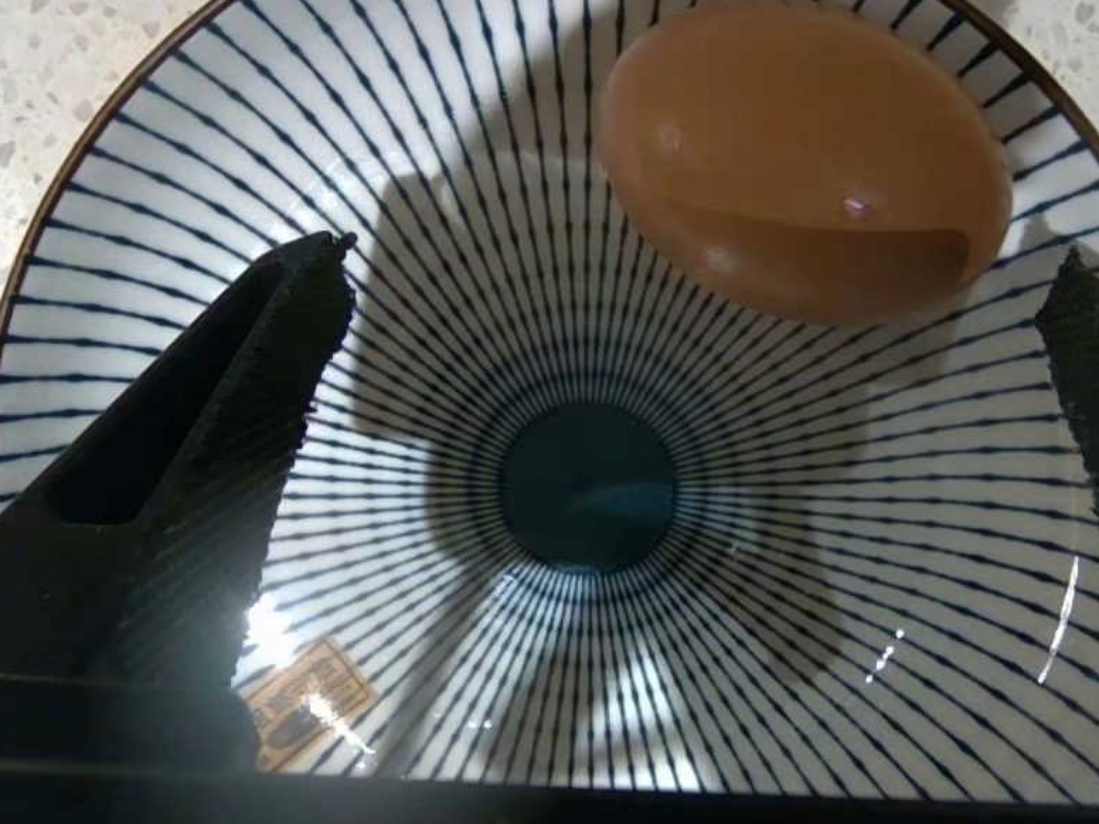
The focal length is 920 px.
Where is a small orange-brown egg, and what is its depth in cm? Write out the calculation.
Pixel: (805, 156)
Opposite edges: (602, 95), (1005, 229)
Apparent span = √((1005 - 602)² + (229 - 95)²) = 425 px
Real span ≈ 6.0 cm
Depth = focal length × real span / apparent span = 920 × 6.0 / 425 = 13.0 cm
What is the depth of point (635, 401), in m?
0.16
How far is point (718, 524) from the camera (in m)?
0.16
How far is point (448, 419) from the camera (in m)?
0.16
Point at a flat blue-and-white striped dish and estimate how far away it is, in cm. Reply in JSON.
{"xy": [125, 241], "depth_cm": 13.9}
